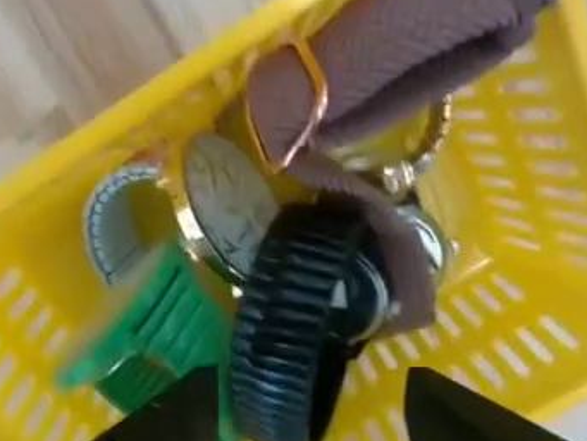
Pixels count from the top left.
lateral offset of the brown strap at (400, 50) from the gripper fingers in cm? right by 1.2
What's the camera's distance to the brown strap at (400, 50) in cm? 9.0
